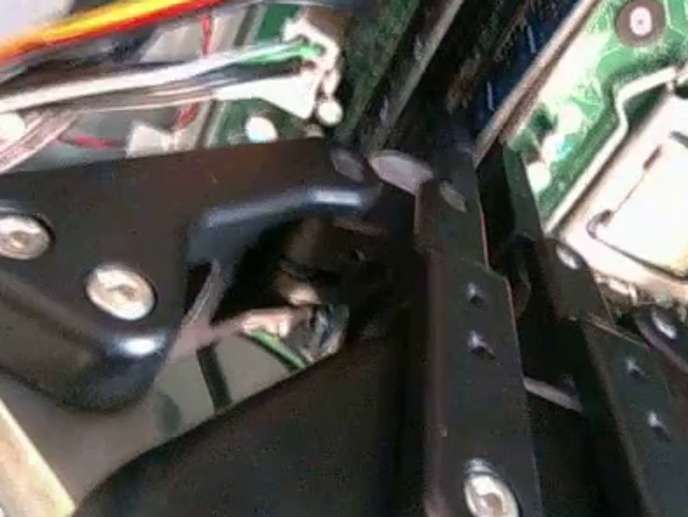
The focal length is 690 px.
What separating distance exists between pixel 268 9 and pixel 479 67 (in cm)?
5.2

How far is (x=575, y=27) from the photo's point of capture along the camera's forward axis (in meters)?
0.132

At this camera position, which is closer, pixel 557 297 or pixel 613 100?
pixel 557 297

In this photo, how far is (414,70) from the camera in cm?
15.3

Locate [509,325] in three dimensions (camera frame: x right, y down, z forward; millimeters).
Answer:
(22, 9, 92)

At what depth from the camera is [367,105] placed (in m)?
0.167

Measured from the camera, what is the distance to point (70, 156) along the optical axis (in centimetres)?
21.0

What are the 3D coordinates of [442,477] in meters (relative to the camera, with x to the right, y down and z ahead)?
(0.009, 0.020, 0.065)

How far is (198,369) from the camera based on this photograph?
252mm

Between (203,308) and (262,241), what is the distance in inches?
0.66

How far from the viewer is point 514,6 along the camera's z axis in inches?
5.78

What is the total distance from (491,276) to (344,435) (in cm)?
3.7

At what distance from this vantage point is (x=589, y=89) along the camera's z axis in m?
0.165

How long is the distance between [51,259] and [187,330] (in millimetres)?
28

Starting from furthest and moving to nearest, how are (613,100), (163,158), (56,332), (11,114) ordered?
(613,100) → (11,114) → (163,158) → (56,332)

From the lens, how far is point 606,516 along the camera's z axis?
0.254ft

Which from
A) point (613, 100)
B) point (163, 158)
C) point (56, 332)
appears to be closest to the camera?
point (56, 332)

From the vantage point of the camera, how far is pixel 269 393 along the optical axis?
77 millimetres

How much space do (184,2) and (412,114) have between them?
6.7 centimetres

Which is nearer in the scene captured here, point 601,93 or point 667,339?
point 667,339

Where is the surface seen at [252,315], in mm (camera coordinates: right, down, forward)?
(-14, 9, 111)

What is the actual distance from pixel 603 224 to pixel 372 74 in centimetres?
7.5
